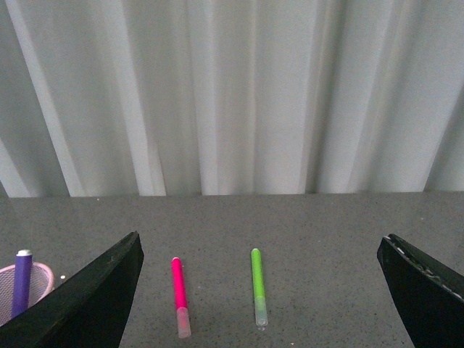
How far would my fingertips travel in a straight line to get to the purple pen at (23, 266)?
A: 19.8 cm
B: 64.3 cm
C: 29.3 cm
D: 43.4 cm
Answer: C
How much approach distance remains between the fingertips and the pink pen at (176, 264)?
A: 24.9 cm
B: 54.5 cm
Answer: A
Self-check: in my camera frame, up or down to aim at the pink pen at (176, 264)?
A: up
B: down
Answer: B
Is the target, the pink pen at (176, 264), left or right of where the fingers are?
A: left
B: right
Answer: A
